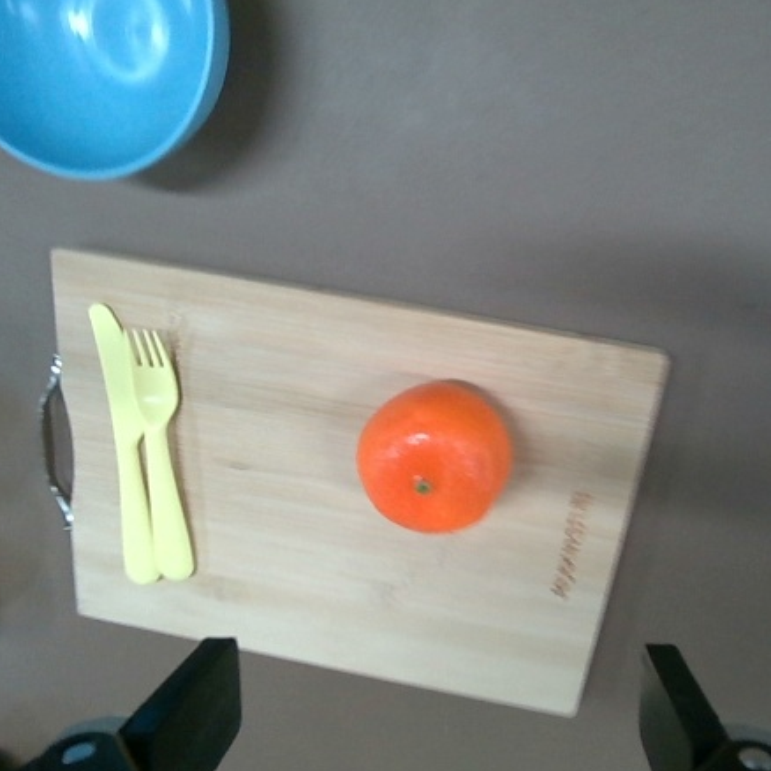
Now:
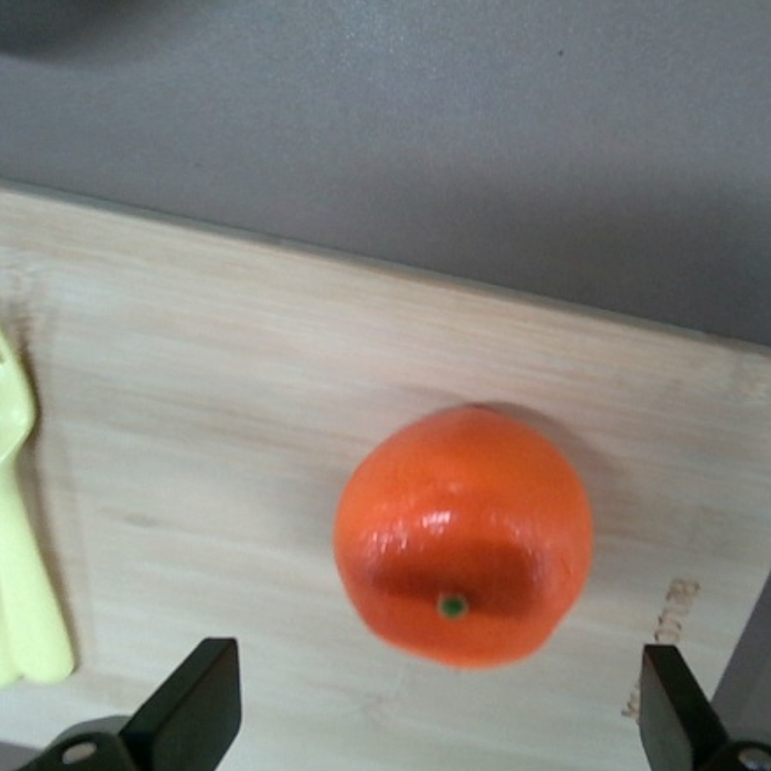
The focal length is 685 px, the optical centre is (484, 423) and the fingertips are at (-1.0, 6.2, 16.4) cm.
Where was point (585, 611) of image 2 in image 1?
[520, 517]
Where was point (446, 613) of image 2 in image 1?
[419, 492]
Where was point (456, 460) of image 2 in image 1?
[424, 405]
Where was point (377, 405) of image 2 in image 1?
[382, 385]
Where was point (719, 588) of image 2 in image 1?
[603, 497]
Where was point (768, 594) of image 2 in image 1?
[640, 502]
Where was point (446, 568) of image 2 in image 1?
[418, 466]
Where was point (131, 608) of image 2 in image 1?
[230, 526]
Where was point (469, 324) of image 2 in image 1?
[434, 333]
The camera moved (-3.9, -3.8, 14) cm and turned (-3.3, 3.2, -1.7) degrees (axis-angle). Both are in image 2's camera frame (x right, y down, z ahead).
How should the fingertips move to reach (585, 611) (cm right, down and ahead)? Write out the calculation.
Same point in image 1: (520, 517)
Lens distortion: small
Corrected for the turn = (520, 517) rotated by (3.3, -3.2, 1.7) degrees = (479, 477)
Shift in y = 477 - 611 = -134 px
Pixels from centre = 477 - 423 = 54 px
Depth = (focal length * move down - pixels from centre * move ahead) / shift = (685 * (-3.8) - 54 * 14) / (-134) = (-2603 - 756) / (-134) = -3359 / (-134) = 25.1 cm
Right of the camera = (x - centre x) * depth / focal length = (585 - 484) * 25.1 / 685 = 3.7 cm
Down from the camera = (y - centre y) * depth / focal length = (611 - 423) * 25.1 / 685 = 6.9 cm
From the fingertips = (right, down, depth) - fingertips = (3.7, 6.9, 25.1) - (-1.0, 6.2, 16.4) = (4.7, 0.7, 8.7) cm
Between the fingers? no
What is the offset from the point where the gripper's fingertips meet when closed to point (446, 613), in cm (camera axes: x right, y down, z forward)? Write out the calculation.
Same point in image 1: (419, 492)
Lens distortion: small
Corrected for the turn = (419, 492) rotated by (3.3, -3.2, 1.7) degrees = (379, 450)
Shift in y = 450 - 613 = -163 px
Pixels from centre = 450 - 423 = 27 px
Depth = (focal length * move down - pixels from centre * move ahead) / shift = (685 * (-3.8) - 27 * 14) / (-163) = (-2603 - 378) / (-163) = -2981 / (-163) = 18.3 cm
Right of the camera = (x - centre x) * depth / focal length = (446 - 484) * 18.3 / 685 = -1.0 cm
Down from the camera = (y - centre y) * depth / focal length = (613 - 423) * 18.3 / 685 = 5.1 cm
From the fingertips = (right, down, depth) - fingertips = (-1.0, 5.1, 18.3) - (-1.0, 6.2, 16.4) = (0.0, -1.1, 1.9) cm
Between the fingers? no
